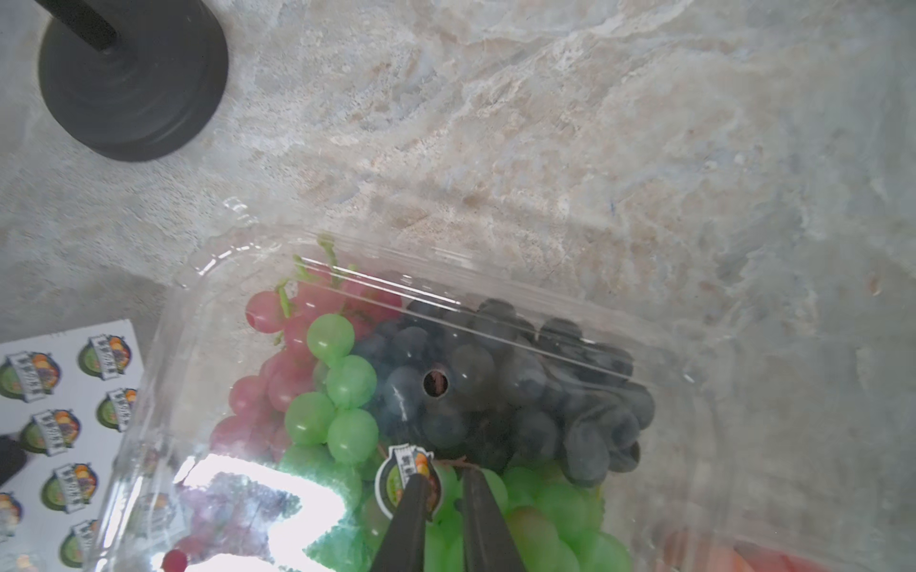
Q1. Quick one: is the large fruit box @ (x=494, y=346) leftward of the tool tip? (yes/no)
A1. no

Q2. Point the gripper at the large fruit box @ (x=494, y=346): going by the camera picture, up or down?
A2. up

Q3. What forward distance along the gripper's pointing direction separates the fingertips from the large fruit box @ (x=494, y=346)?
A3. about 0.044m

